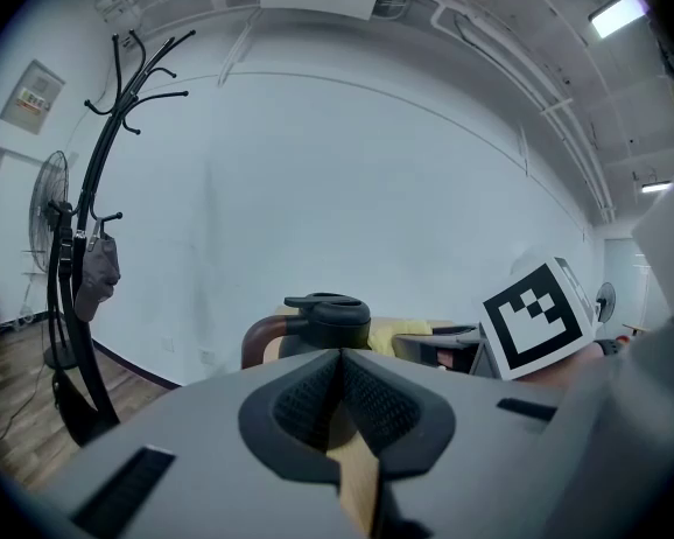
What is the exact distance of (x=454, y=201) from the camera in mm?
993

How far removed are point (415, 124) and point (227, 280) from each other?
1.512 metres

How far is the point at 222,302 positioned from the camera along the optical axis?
0.849 meters

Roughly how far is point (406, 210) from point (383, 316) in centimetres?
62.7

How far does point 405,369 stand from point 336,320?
11.7 centimetres

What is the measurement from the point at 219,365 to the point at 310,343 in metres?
1.059

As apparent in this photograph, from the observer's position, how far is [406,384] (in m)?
0.065

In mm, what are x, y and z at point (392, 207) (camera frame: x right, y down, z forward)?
(312, -351, 936)

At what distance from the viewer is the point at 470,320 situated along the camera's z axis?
3.571 feet

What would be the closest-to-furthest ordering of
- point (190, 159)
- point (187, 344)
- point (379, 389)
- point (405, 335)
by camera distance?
point (379, 389) < point (405, 335) < point (190, 159) < point (187, 344)

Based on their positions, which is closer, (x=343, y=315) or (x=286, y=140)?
(x=343, y=315)

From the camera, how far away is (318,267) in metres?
0.904

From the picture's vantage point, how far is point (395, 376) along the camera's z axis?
74 millimetres

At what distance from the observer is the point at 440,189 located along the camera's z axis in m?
0.972

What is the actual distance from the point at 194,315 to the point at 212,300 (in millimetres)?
165

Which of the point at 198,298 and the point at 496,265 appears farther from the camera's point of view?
the point at 496,265

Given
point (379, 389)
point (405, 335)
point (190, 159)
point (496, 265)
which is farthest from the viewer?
point (496, 265)

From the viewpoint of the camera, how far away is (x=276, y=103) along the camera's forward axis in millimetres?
793

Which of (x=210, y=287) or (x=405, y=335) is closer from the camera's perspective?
(x=405, y=335)

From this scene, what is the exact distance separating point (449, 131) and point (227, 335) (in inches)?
78.35

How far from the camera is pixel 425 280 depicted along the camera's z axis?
999 millimetres

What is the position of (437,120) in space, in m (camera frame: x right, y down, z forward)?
(0.732, -1.077, 0.936)

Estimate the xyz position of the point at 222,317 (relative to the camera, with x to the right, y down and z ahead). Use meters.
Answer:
(-0.623, 0.268, 0.854)
